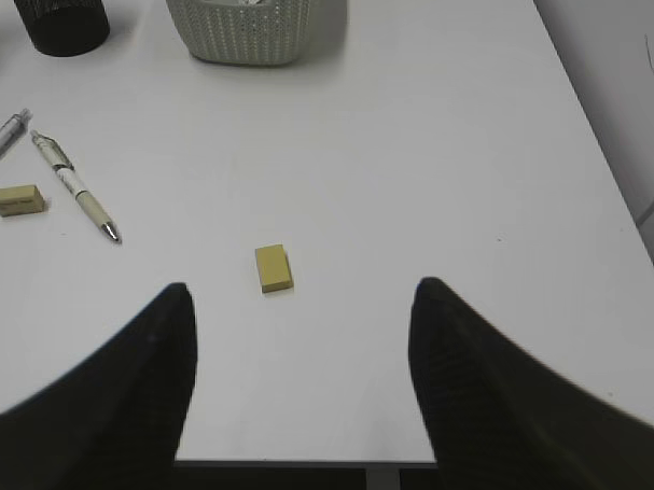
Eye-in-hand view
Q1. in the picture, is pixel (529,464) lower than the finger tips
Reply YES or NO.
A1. YES

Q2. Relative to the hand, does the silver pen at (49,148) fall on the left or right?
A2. left

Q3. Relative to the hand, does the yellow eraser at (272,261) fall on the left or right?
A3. left

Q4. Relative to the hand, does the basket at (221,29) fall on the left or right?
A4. left

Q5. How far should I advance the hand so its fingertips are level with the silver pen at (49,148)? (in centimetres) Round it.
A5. 33 centimetres

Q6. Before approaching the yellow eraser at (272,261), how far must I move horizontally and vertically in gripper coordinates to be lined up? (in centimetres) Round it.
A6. 2 centimetres left; 12 centimetres down

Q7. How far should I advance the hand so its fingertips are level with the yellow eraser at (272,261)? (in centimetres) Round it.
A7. 23 centimetres

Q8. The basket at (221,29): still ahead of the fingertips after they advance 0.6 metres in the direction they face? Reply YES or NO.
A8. NO

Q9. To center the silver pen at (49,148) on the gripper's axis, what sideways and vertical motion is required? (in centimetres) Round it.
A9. 21 centimetres left; 6 centimetres down

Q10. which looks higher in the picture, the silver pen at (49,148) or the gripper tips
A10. the silver pen at (49,148)

